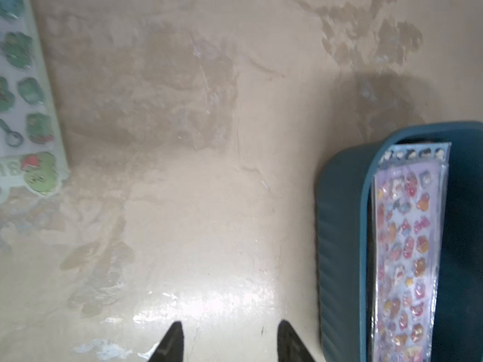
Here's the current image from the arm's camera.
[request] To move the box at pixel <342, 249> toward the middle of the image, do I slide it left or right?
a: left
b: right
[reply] a
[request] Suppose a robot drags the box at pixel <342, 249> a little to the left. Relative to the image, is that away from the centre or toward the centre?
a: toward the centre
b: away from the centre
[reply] a
